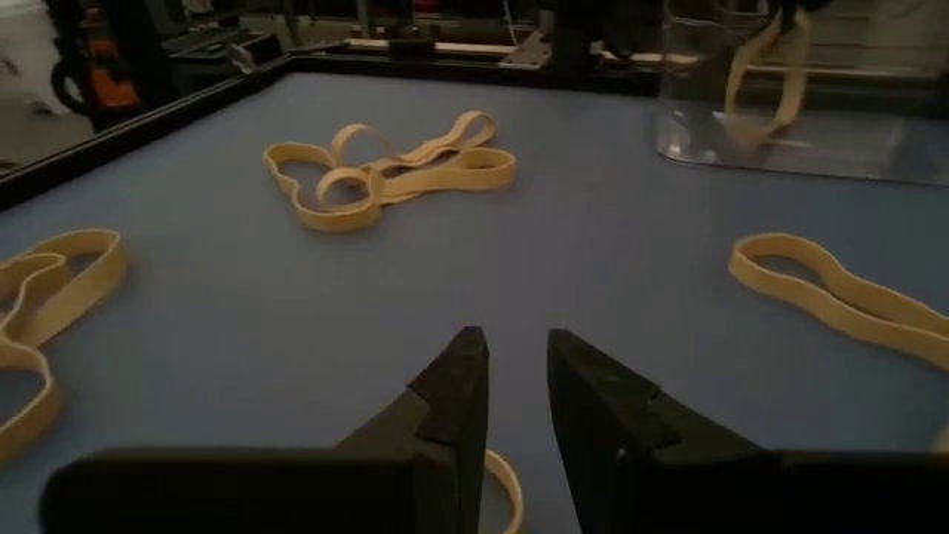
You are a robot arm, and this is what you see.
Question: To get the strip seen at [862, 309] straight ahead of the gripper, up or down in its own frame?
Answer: down

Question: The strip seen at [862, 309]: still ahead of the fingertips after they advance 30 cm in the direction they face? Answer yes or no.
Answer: no

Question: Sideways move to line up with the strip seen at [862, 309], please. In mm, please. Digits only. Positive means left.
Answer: -189

